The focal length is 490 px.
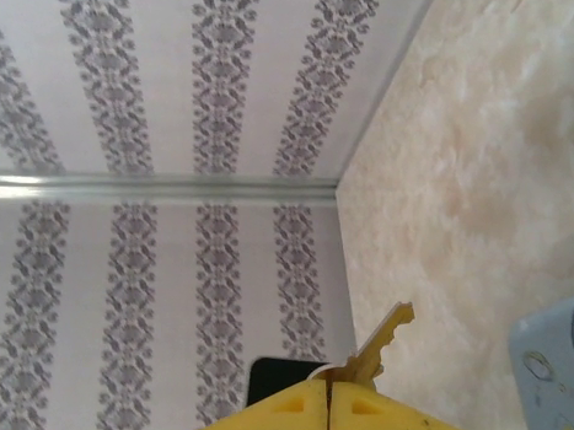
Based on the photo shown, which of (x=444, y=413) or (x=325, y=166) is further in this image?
(x=325, y=166)

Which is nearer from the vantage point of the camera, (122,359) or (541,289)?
(541,289)

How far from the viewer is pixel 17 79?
24.52 inches

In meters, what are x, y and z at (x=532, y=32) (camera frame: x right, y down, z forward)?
(0.176, -0.131, 0.333)

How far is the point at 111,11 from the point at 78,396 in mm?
509

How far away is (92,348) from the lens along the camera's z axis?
2.381 feet

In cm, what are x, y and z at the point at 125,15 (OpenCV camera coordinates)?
(-17.4, -21.7, 54.4)

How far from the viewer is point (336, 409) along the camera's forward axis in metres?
0.077

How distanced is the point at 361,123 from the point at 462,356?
40.7 centimetres

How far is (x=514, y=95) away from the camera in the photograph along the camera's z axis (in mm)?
354

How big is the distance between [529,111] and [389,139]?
0.271 m

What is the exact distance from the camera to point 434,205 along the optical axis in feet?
1.579

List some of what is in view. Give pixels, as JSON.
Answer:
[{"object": "key", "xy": [377, 339]}]

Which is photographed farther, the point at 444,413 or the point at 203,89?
the point at 203,89

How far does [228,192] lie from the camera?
858 mm

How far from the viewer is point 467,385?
41.5cm

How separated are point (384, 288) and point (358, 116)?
0.873ft

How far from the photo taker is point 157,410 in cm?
70.2
